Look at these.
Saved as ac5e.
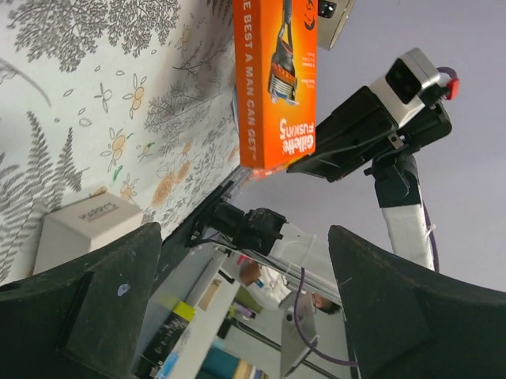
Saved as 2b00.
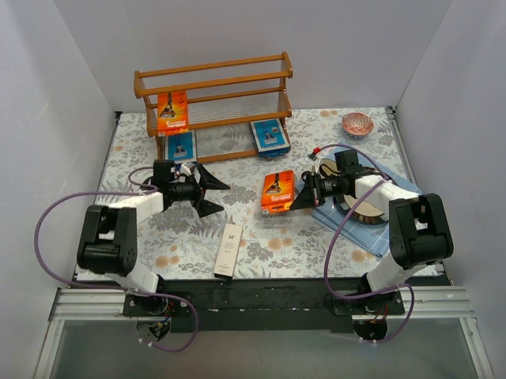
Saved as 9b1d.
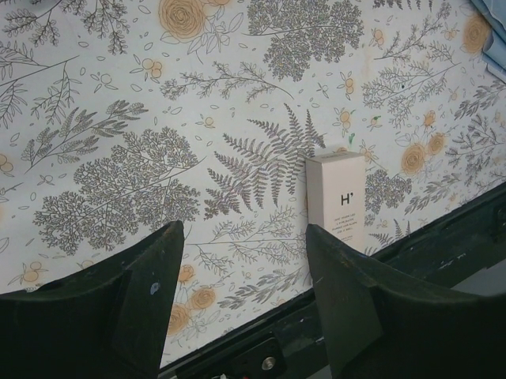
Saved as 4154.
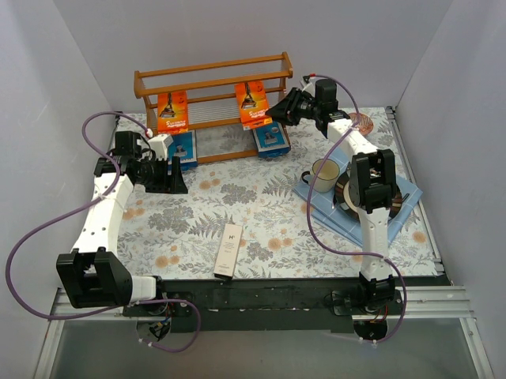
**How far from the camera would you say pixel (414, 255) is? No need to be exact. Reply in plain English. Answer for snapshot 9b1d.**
I'd say 0.46 m.

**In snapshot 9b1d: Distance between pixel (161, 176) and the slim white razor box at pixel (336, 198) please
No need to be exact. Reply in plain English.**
It comes to 0.18 m.

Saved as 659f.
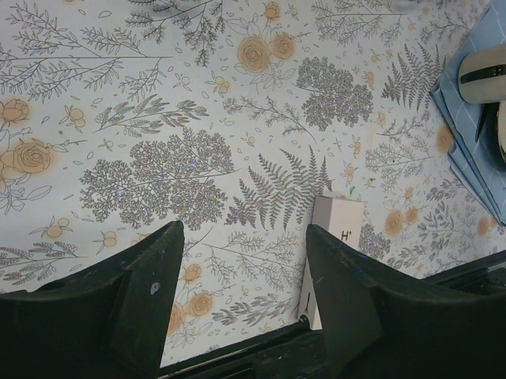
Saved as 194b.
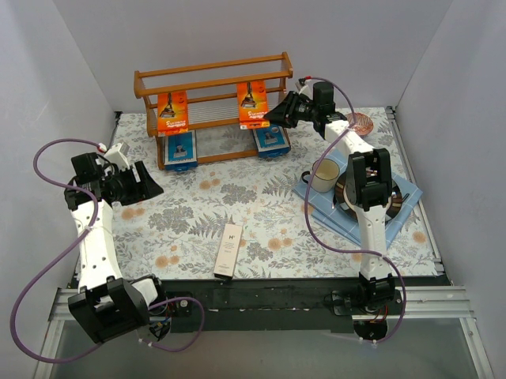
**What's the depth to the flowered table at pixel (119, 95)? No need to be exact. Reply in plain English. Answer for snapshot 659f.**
Estimated at 0.29 m.

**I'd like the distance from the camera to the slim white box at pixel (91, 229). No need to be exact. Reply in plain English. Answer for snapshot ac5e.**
Around 0.18 m.

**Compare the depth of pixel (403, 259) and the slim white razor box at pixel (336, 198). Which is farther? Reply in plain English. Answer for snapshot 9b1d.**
It would be pixel (403, 259).

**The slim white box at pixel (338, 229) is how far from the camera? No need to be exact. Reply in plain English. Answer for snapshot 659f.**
0.38 m.

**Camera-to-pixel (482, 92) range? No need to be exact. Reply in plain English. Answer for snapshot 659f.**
Roughly 0.48 m from the viewpoint.

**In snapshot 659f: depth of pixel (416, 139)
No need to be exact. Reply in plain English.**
Close to 0.48 m.

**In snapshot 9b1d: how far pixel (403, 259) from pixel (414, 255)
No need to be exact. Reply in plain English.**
Around 0.02 m.

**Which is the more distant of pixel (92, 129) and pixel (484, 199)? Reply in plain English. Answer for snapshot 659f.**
Pixel (484, 199) is deeper.

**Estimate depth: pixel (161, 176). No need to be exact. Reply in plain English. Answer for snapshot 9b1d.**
I'd say 0.29 m.

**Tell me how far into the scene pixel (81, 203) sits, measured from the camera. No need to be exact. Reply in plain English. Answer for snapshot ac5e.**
0.20 m, roughly.

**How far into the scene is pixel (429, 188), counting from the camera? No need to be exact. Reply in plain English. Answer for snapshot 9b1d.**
That's 0.43 m.

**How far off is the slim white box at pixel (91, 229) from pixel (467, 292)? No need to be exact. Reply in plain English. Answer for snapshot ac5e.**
Just about 0.18 m.

